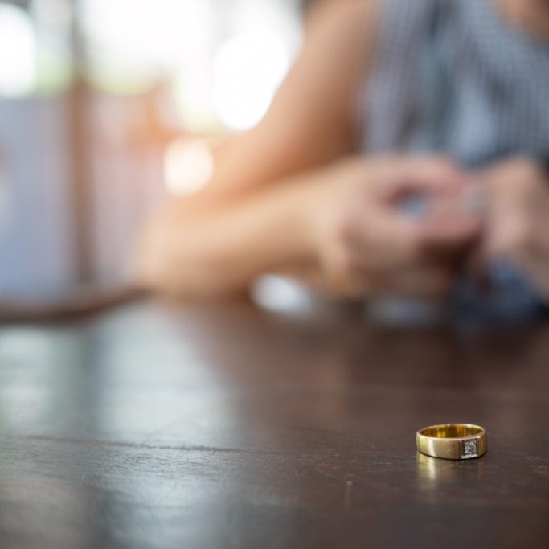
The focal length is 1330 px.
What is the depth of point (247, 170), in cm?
94.9
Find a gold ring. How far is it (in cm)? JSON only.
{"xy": [452, 441], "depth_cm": 44.8}
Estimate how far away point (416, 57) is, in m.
0.917
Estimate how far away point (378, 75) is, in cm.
92.1
